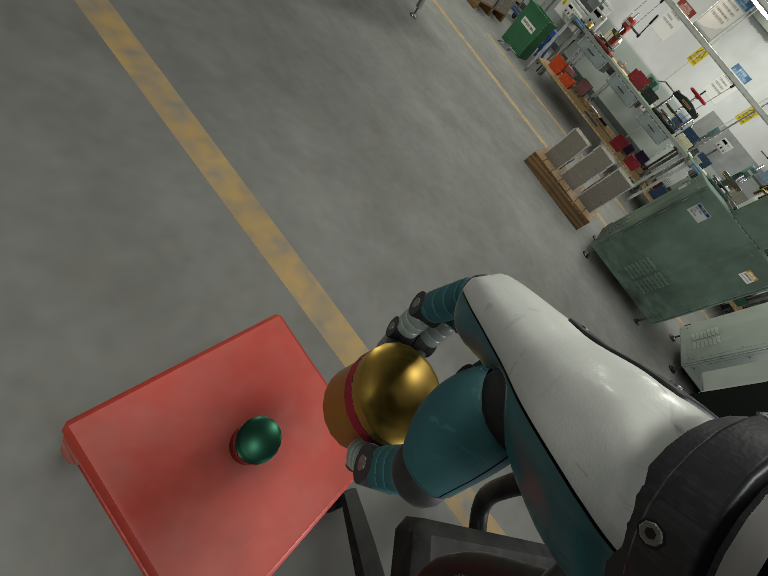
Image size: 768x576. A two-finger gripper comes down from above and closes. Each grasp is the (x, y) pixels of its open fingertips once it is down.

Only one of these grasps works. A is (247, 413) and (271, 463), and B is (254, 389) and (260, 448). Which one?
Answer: A

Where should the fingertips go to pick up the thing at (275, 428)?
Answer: [[247, 412], [259, 472]]

